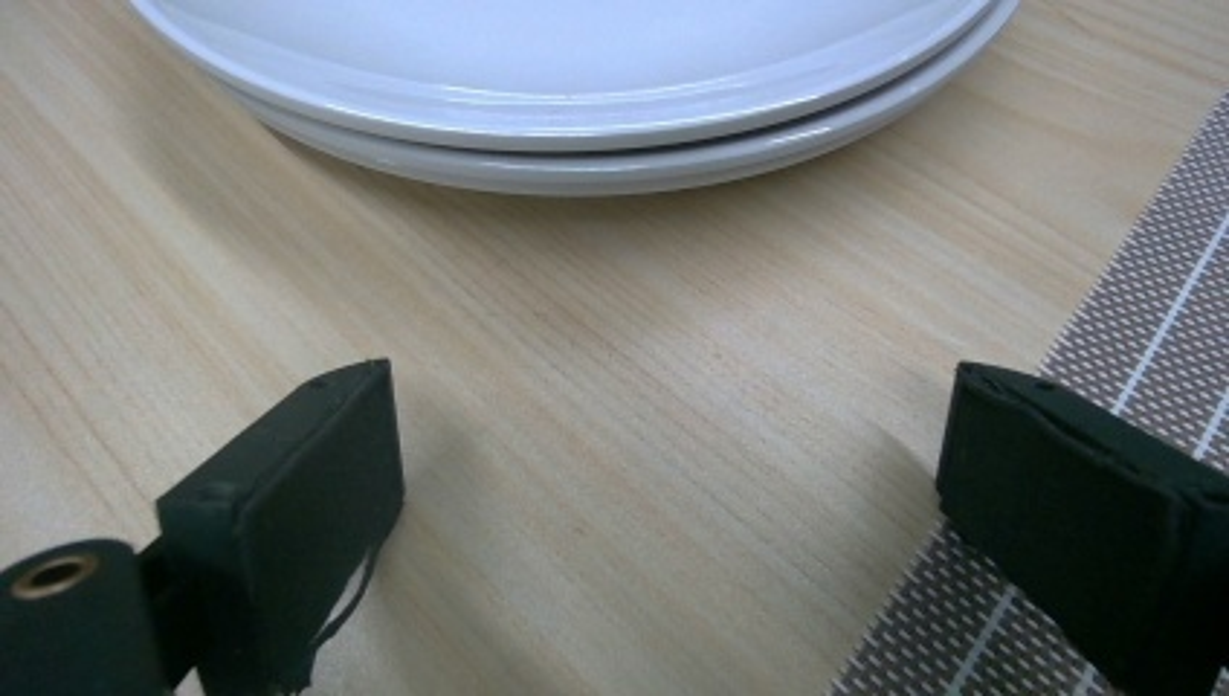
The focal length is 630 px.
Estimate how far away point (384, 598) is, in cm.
9.3
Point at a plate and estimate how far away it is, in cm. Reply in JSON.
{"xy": [560, 76], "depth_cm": 14.2}
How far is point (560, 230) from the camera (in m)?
0.126
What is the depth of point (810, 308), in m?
0.117
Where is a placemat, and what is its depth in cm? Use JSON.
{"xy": [960, 639], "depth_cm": 9.0}
